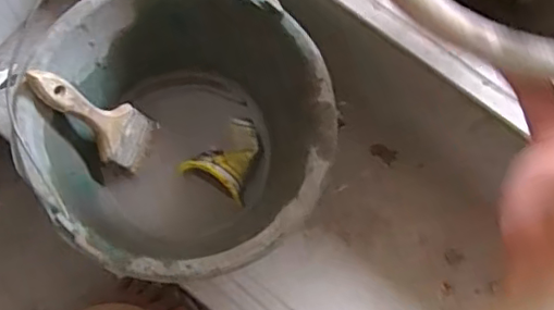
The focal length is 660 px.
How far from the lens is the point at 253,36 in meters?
0.63

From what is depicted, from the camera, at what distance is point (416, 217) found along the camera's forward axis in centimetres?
74.1

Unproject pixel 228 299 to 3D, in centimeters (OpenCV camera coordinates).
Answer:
(-5.2, 15.4, 70.1)

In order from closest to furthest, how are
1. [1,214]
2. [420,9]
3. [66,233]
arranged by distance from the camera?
[420,9], [66,233], [1,214]

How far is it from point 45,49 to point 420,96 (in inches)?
15.98

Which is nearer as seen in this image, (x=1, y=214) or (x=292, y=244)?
(x=292, y=244)

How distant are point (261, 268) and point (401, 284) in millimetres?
148

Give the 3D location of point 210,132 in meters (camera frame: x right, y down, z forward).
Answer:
(-0.073, -0.025, 0.722)

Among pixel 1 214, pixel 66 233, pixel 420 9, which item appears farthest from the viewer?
pixel 1 214

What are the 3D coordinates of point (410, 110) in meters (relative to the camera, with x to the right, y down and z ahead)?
(0.151, -0.051, 0.749)

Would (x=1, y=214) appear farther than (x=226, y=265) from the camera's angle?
Yes

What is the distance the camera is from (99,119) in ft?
2.03

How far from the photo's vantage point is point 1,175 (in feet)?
2.86

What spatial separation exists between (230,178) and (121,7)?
202 mm

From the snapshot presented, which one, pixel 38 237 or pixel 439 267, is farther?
pixel 38 237

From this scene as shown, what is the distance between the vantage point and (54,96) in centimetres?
56.2

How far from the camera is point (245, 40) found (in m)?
0.63

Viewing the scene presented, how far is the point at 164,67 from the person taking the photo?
675 mm

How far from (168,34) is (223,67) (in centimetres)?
6.5

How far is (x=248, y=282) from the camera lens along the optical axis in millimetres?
702

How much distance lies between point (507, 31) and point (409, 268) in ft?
1.39

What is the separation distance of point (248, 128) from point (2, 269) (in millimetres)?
408

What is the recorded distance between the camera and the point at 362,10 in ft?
1.98
